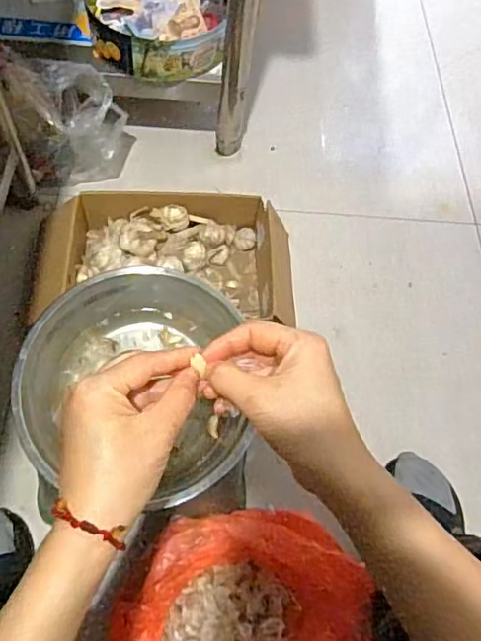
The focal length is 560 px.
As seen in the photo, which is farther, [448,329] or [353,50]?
[353,50]

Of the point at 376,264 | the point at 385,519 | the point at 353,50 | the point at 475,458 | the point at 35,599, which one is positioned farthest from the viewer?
the point at 353,50

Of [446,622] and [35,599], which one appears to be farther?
[446,622]

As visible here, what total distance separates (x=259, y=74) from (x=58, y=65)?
533 mm

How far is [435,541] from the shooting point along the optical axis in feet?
1.064

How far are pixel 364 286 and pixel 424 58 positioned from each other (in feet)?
2.249

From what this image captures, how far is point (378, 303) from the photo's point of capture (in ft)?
3.309

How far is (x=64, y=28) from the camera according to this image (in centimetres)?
95.7

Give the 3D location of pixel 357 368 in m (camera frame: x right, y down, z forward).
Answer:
(0.190, 0.073, 0.954)

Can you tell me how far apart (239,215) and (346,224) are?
20.6 centimetres

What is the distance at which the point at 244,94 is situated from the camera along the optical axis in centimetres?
95.7

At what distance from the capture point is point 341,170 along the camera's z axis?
1.152 m

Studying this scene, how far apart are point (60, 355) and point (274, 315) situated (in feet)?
1.114

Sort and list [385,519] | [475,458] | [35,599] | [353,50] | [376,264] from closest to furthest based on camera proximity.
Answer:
[35,599]
[385,519]
[475,458]
[376,264]
[353,50]

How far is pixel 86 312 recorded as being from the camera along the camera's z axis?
0.626 meters

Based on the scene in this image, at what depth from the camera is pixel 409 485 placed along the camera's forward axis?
0.839 metres

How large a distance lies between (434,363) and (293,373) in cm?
68.9

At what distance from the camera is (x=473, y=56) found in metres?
1.363

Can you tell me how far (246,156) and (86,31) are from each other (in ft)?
1.279

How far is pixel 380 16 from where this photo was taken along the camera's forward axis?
1362 mm

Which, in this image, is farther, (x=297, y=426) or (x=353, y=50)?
(x=353, y=50)

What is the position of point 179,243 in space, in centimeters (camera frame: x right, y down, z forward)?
(-10.5, -13.5, 93.9)

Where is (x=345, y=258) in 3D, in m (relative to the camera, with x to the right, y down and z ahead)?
(0.189, -0.117, 1.025)
